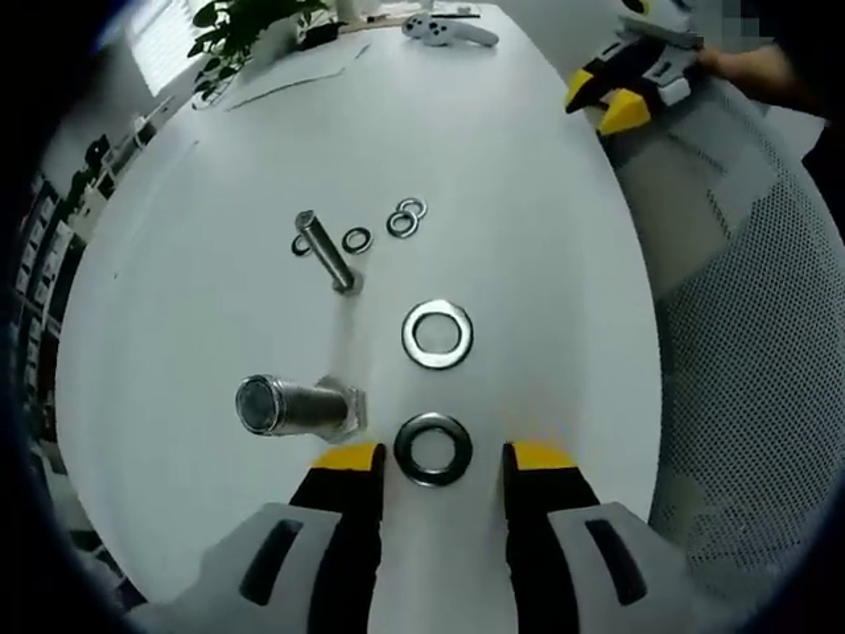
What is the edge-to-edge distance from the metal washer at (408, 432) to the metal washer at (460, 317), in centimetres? 2.2 cm
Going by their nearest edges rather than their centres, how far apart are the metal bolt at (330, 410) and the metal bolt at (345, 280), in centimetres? 4.5 cm
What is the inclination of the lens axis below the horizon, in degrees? 70°
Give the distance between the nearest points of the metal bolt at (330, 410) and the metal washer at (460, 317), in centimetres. 3.0 cm
